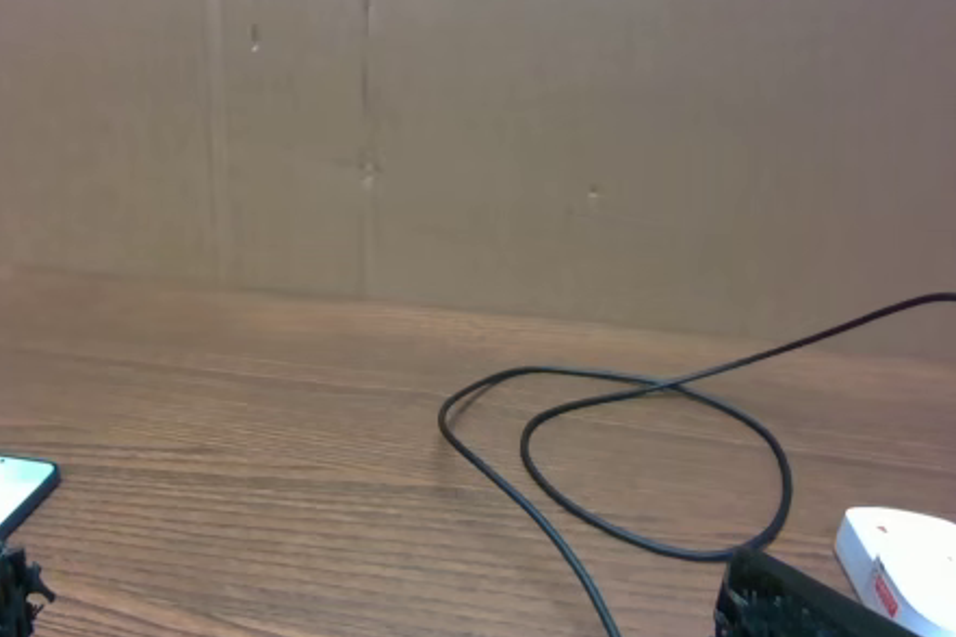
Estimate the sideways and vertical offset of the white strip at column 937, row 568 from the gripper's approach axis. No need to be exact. Right by 23 centimeters, down by 14 centimeters.
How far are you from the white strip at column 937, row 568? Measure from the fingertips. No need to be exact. Roughly 30 centimeters.
